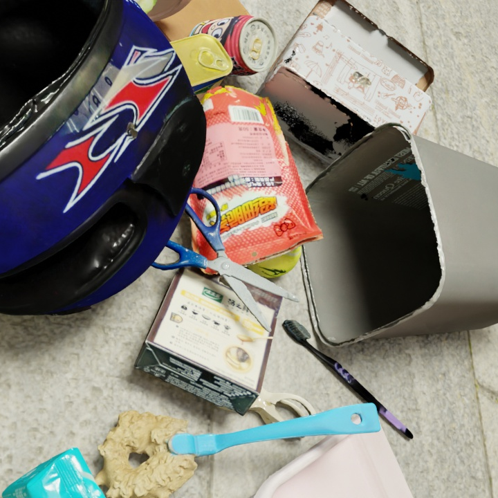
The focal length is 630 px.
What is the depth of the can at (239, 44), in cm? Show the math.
Edge pixels: (189, 35), (275, 35)
Actual size across the view: about 10.0 cm
Size in the image = 275 - 189 = 86 px
Depth = focal length * actual size / size in the image = 630 * 10.0 / 86 = 73.3 cm
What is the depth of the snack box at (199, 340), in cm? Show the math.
Edge pixels: (155, 316), (268, 360)
Actual size across the view: about 11.7 cm
Size in the image = sqrt((268 - 155)^2 + (360 - 316)^2) = 121 px
Depth = focal length * actual size / size in the image = 630 * 11.7 / 121 = 60.9 cm
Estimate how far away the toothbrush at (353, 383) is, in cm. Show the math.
Edge pixels: (283, 321), (413, 435)
Actual size across the view: about 18.6 cm
Size in the image = sqrt((413 - 283)^2 + (435 - 321)^2) = 173 px
Depth = focal length * actual size / size in the image = 630 * 18.6 / 173 = 67.7 cm
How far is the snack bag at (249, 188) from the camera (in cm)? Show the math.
Edge pixels: (211, 89), (278, 261)
Actual size across the view: about 19.5 cm
Size in the image = sqrt((278 - 211)^2 + (261 - 89)^2) = 185 px
Depth = focal length * actual size / size in the image = 630 * 19.5 / 185 = 66.4 cm
